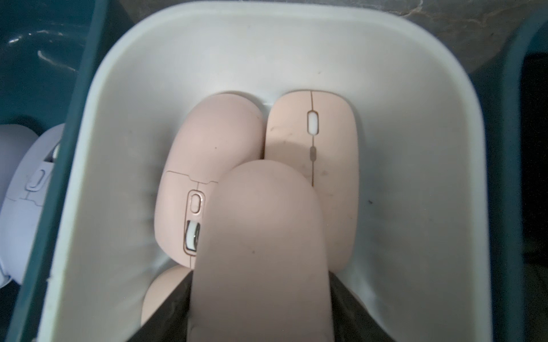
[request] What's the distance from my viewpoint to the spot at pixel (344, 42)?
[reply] Around 8.7 cm.
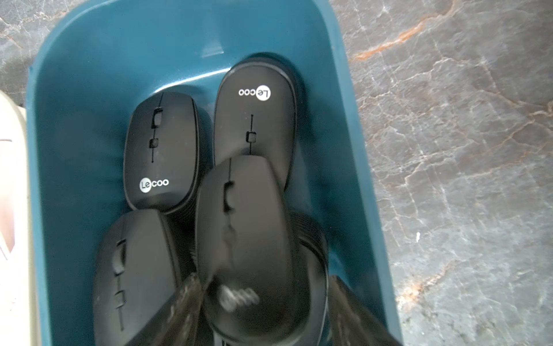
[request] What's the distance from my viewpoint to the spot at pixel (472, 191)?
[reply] Around 13.8 cm.
